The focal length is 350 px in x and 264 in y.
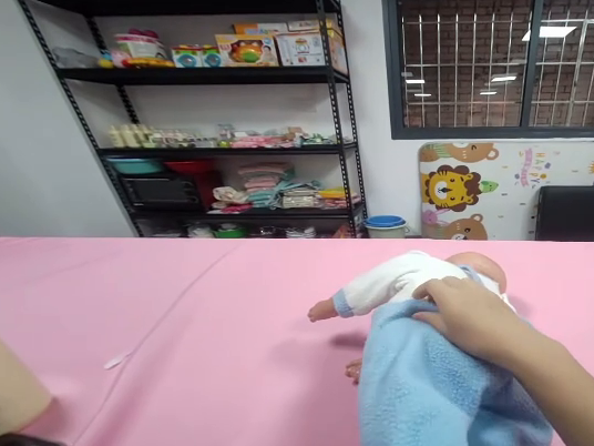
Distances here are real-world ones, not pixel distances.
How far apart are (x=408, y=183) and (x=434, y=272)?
1.980 metres

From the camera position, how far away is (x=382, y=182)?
7.737ft

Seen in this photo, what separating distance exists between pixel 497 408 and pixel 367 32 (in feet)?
7.992

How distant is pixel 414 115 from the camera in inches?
118.62

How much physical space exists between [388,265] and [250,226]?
2.397 m

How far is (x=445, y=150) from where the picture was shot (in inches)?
80.53

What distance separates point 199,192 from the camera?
8.992 feet

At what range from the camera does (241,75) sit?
2246mm

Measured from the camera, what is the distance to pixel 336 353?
441 mm

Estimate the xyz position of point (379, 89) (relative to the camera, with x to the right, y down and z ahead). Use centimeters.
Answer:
(46.5, -102.0, 212.8)

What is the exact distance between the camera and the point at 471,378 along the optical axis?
0.711ft

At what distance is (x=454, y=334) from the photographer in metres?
0.238

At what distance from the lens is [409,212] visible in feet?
7.517

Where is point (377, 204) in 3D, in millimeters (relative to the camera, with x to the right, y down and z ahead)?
(514, -177, 2397)

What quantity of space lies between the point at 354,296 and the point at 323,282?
0.840 ft

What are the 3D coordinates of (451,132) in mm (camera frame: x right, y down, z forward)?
(911, -764, 2105)
